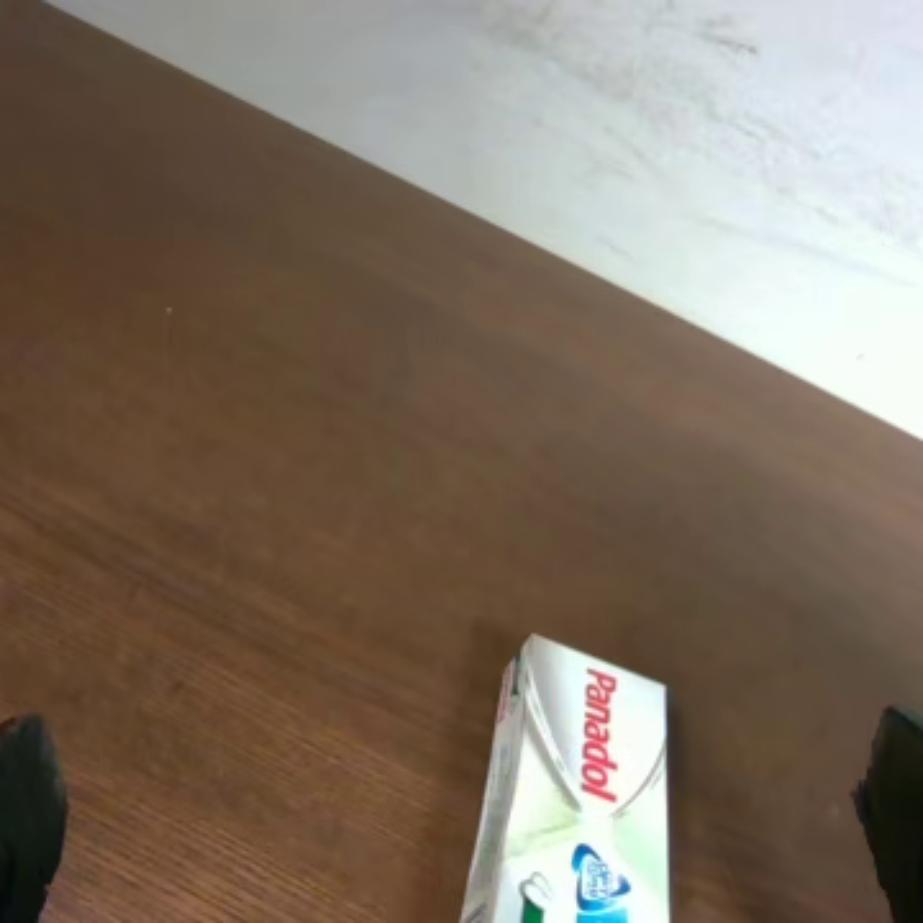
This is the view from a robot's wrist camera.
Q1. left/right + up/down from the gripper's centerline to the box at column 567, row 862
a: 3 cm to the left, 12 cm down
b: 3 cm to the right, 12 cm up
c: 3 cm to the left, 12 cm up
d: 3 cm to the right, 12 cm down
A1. d

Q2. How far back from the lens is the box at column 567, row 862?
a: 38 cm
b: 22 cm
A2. b

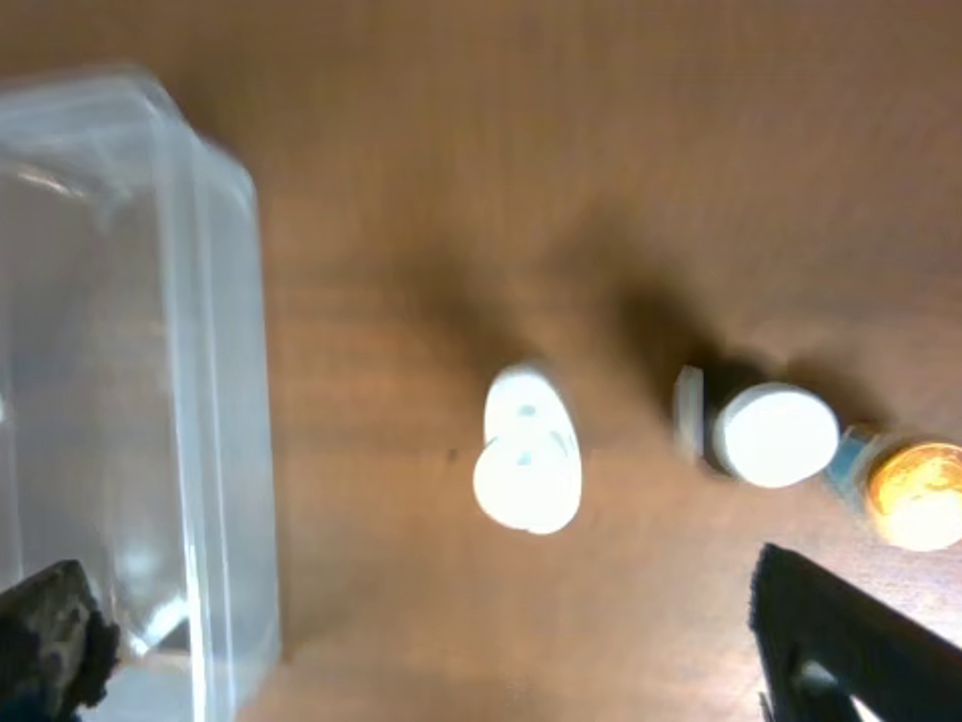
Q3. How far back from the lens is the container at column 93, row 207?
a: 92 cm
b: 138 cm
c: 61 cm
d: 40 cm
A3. d

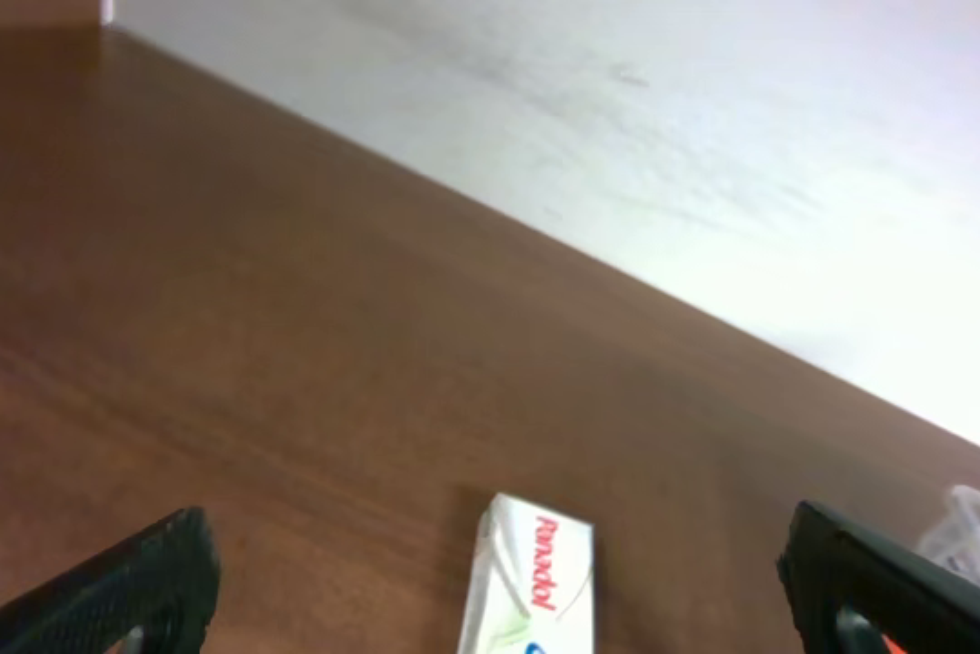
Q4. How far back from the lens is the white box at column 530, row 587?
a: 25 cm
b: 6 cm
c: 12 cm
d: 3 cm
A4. a

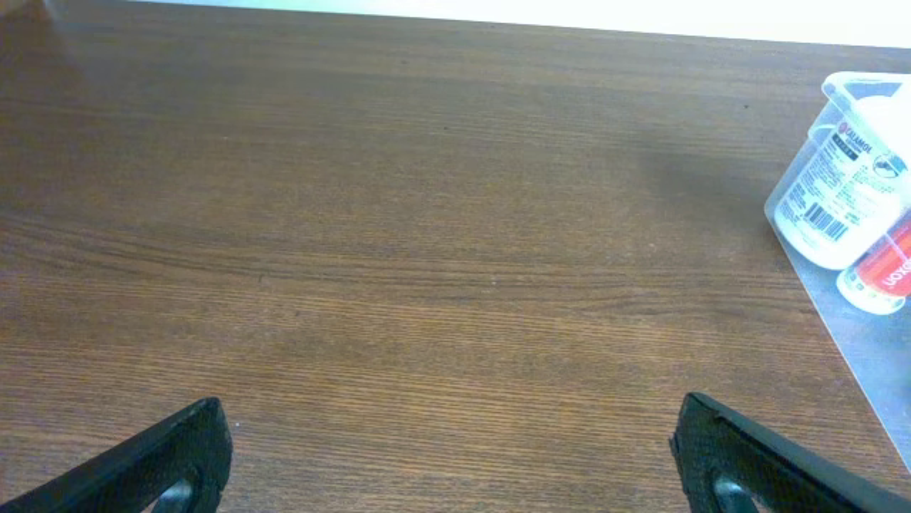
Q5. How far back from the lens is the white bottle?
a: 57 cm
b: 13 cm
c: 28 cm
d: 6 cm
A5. c

